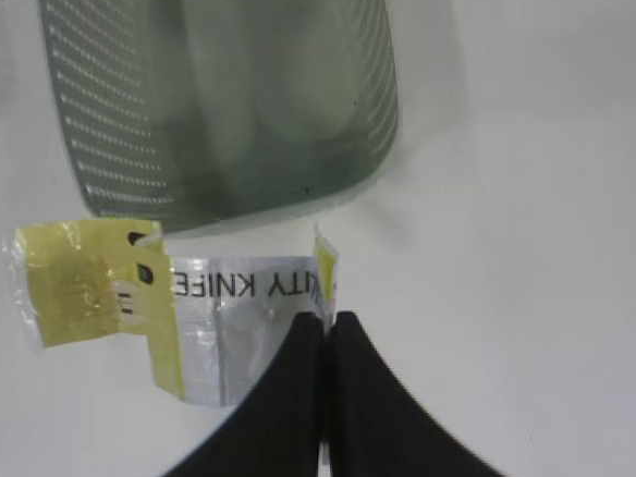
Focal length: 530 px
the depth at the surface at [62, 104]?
24.6 cm
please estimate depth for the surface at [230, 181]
32.2 cm
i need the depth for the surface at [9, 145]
34.2 cm
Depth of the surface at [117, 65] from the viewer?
30.4 cm
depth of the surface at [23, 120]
34.2 cm
